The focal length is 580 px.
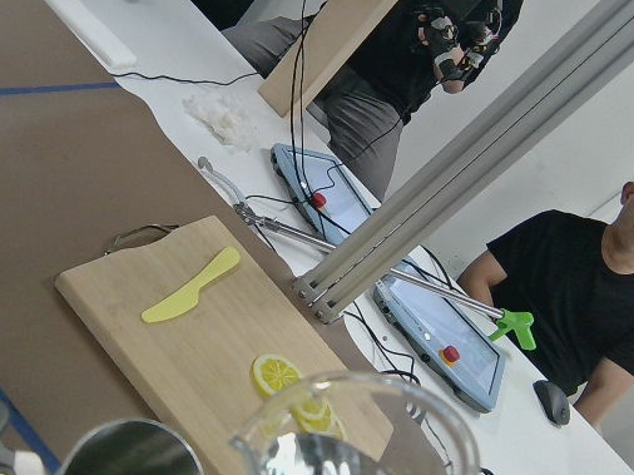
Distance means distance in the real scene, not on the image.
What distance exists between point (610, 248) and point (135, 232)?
1371 mm

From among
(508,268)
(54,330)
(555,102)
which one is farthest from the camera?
(508,268)

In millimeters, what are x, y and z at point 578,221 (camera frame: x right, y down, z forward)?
(734, -46, 1648)

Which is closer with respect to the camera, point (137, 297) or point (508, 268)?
point (137, 297)

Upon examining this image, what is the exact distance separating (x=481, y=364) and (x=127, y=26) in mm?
966

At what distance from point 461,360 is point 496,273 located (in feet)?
2.066

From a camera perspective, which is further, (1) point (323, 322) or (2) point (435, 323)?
(2) point (435, 323)

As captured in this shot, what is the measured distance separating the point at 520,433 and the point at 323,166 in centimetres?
65.5

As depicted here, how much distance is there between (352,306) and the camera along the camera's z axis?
1019mm

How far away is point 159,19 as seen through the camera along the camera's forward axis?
1268 millimetres

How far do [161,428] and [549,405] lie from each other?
4.088 ft

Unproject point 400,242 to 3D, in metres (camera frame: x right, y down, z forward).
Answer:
(0.094, 0.005, 0.659)

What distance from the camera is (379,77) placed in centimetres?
163.9

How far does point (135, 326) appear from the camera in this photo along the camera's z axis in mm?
511

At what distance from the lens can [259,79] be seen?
141.9cm

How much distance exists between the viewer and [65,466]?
0.166m

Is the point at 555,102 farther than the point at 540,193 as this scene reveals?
No

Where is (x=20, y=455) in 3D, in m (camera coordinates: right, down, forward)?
(-0.104, 0.076, 0.203)

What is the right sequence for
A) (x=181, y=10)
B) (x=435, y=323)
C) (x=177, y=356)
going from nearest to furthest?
(x=177, y=356)
(x=435, y=323)
(x=181, y=10)

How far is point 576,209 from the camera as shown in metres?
2.418

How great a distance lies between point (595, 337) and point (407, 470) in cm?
160.1

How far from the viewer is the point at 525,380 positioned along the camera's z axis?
1297mm

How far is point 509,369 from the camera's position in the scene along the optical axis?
4.188 ft
